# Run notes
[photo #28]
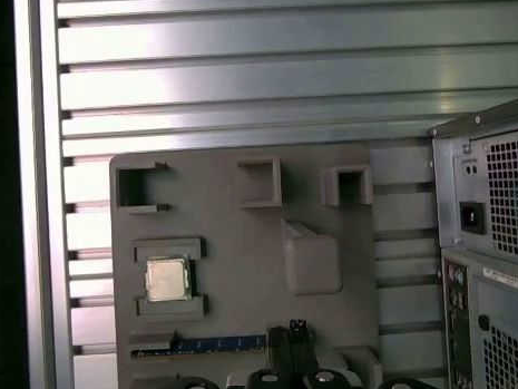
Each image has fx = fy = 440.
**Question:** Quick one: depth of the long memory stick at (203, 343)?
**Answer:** Around 36.0cm

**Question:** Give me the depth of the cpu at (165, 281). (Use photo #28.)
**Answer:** Around 35.8cm

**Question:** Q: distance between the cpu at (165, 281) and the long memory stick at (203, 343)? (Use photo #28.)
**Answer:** Around 5.9cm

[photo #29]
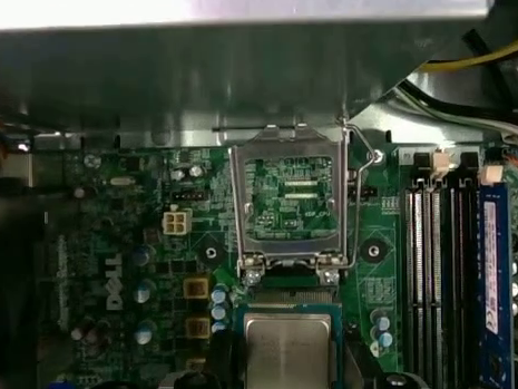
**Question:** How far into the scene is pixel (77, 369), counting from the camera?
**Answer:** Around 21.2cm

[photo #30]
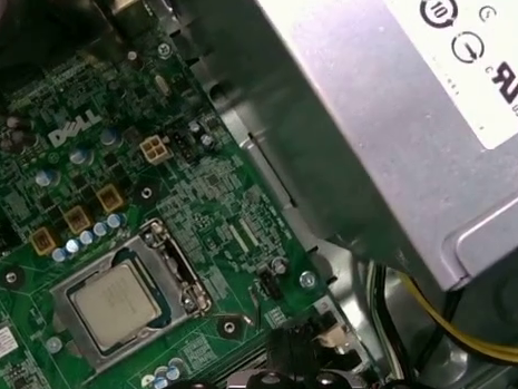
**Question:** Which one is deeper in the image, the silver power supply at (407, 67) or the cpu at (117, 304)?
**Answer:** The cpu

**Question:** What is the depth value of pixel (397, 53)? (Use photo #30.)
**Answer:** Around 7.4cm

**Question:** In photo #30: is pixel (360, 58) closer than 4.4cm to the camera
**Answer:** No

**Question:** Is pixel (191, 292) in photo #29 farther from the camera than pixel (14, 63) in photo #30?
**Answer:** Yes

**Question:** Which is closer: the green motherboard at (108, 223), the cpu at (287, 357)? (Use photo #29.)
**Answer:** The cpu

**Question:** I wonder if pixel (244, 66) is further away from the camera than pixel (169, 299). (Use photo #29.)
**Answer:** No

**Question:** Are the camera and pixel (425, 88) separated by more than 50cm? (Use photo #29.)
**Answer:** No

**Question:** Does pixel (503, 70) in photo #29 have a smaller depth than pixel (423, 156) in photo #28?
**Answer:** Yes

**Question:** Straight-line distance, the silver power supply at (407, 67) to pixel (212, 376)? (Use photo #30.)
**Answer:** Around 17.9cm

